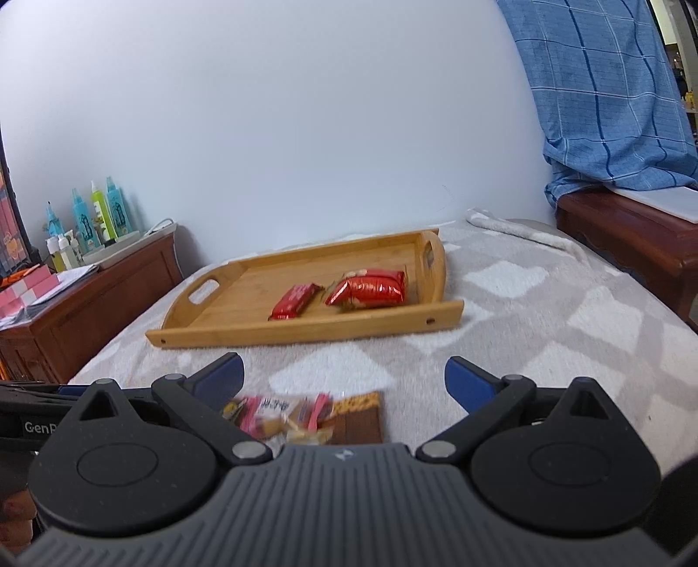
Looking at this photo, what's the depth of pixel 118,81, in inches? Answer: About 26 inches
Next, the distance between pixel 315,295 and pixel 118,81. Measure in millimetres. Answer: About 925 millimetres
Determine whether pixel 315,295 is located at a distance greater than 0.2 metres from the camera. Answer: Yes
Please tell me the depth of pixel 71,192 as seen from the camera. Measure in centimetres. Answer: About 61 centimetres
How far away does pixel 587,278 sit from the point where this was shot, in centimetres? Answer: About 31 centimetres
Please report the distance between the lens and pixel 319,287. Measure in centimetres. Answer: About 41 centimetres
